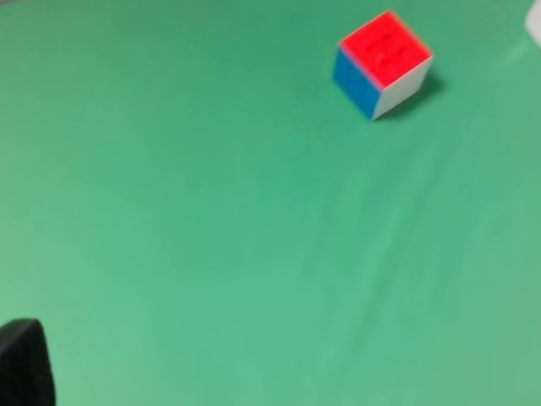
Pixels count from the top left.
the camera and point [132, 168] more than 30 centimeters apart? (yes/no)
Yes
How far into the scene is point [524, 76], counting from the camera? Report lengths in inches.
23.1 inches
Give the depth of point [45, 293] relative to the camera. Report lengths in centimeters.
50.9 centimeters
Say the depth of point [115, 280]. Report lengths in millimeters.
513 millimeters
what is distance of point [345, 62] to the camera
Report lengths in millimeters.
545 millimeters
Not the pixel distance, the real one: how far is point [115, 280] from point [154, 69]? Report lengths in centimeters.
19.3 centimeters
